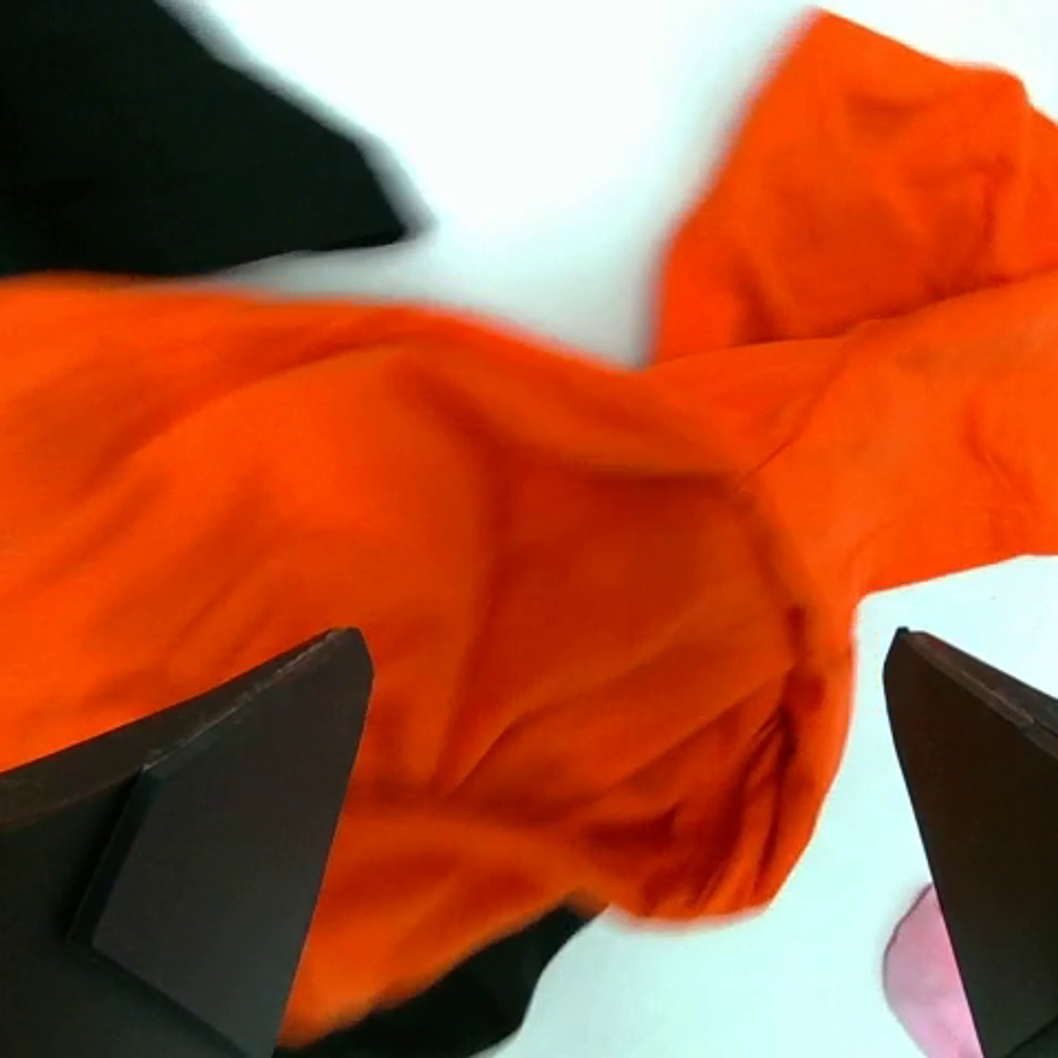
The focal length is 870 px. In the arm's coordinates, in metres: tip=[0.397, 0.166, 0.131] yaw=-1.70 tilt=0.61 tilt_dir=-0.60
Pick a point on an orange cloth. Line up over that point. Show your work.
Orange cloth: at (474, 508)
Going straight down, the gripper lands at: (508, 478)
Offset right in the image ≈ -0.010 m
Offset up in the image ≈ -0.007 m
Image right, in the arm's axes = (cos(yaw), sin(yaw)) = (cos(-1.70), sin(-1.70)) = (-0.129, -0.992)
Image up, in the arm's axes = (-sin(yaw), cos(yaw)) = (0.992, -0.129)
Move = offset right * image right + offset up * image up = -0.010 * (-0.129, -0.992) + (-0.007) * (0.992, -0.129) = (-0.006, 0.011) m
Goal = tip + move = (0.397, 0.166) + (-0.006, 0.011) = (0.391, 0.177) m
Distance to move = sqrt((-0.006)^2 + 0.011^2) = 0.013 m
Lined up to begin with (within 0.02 m)? 0.013 < 0.02, so yes
